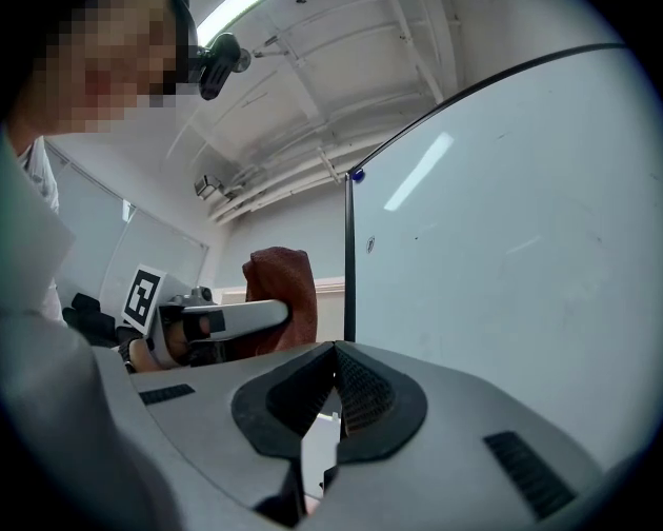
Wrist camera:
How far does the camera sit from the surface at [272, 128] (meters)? Close to 1.695 meters.
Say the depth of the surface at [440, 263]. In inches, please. About 5.8 inches.
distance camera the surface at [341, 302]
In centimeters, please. 136.4 centimeters from the camera.
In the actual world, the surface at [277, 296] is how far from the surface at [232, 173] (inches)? Close to 126.5 inches.
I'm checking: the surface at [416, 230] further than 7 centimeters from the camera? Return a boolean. True
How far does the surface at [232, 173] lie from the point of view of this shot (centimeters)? It's roughly 231.7 centimeters from the lens.
